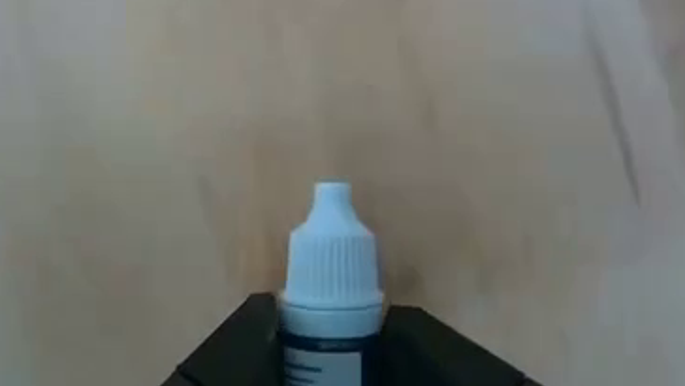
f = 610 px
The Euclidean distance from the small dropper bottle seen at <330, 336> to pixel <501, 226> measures 0.039 m.
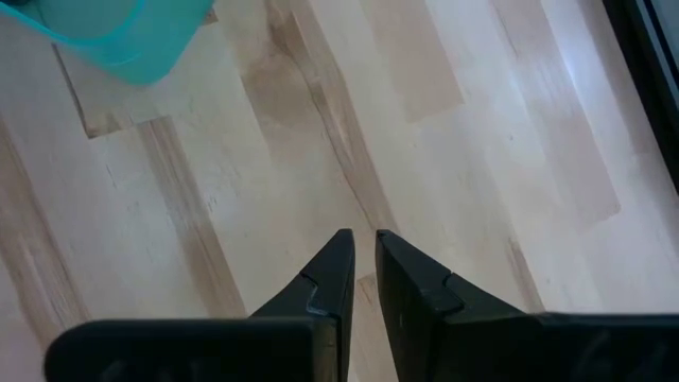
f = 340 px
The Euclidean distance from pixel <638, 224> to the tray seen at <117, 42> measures 0.334 m.
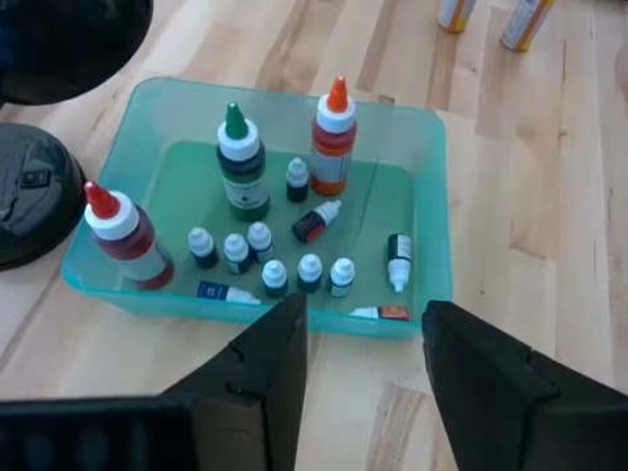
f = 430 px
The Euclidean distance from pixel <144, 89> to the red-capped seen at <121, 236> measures 0.150 m.
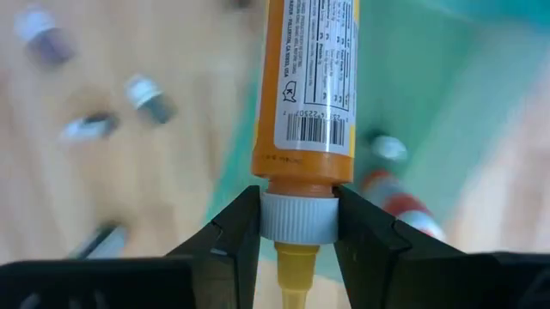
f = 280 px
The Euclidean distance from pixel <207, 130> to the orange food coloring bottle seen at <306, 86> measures 0.201 m.
